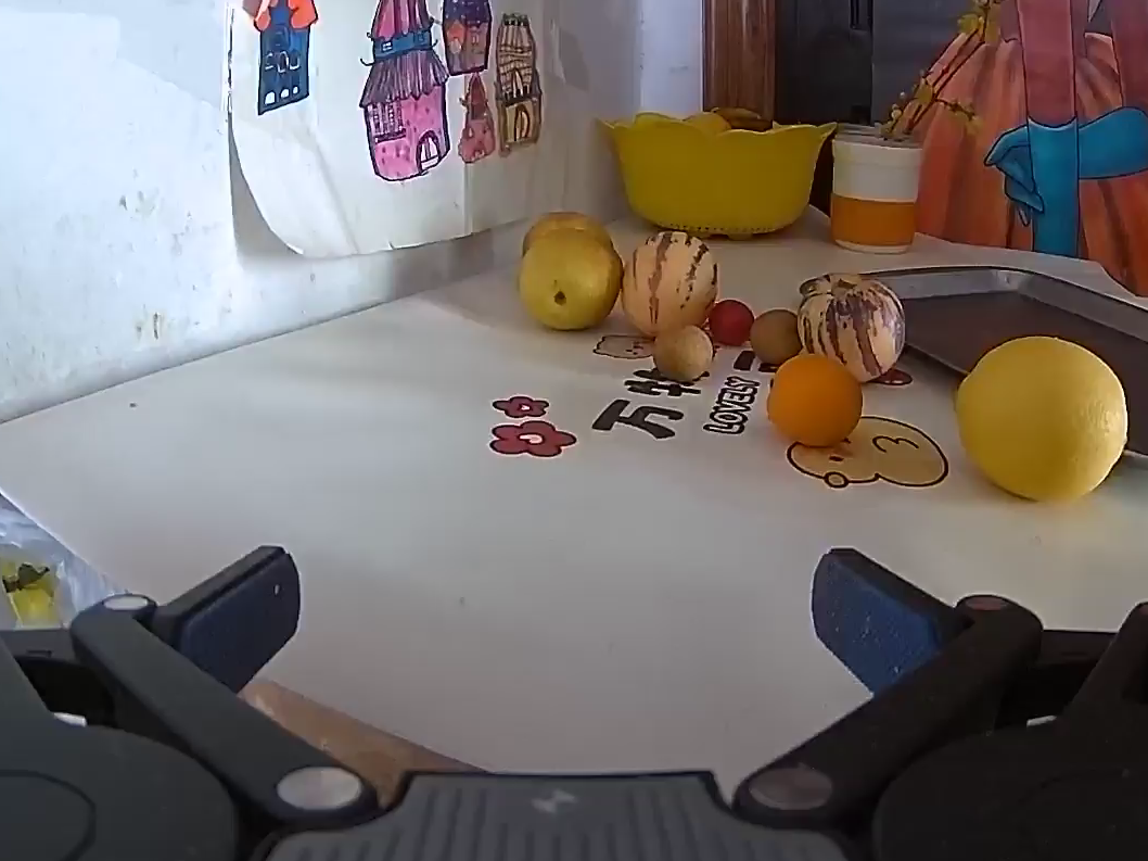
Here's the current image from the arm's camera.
Prompt: Measured lengthwise in real life, which is shorter, the yellow bowl near (690, 177) or the lemon near (1040, 408)?
1. the yellow bowl 2. the lemon
Response: 2

Prompt: If the robot picked up the lemon near (1040, 408), would it need to carry it left or right to reach the striped melon near (672, 270)?
1. right 2. left
Response: 2

Prompt: Does the striped melon near (672, 270) need to move down or up in the image so that it reaches the lemon near (1040, 408)?
1. down 2. up
Response: 1

Prompt: How does the striped melon near (672, 270) compare with the lemon near (1040, 408) in distance from the camera? Choose closer or farther.
1. closer 2. farther
Response: 2

Prompt: The location of the yellow bowl near (690, 177): how do I move the lemon near (1040, 408) there, using the camera's left/right, up/down and forward/back?
1. left: 1.6 inches, up: 6.6 inches, forward: 16.8 inches 2. right: 1.6 inches, down: 6.6 inches, forward: 16.8 inches 3. left: 1.6 inches, down: 6.6 inches, forward: 16.8 inches 4. right: 1.6 inches, up: 6.6 inches, forward: 16.8 inches
Response: 1

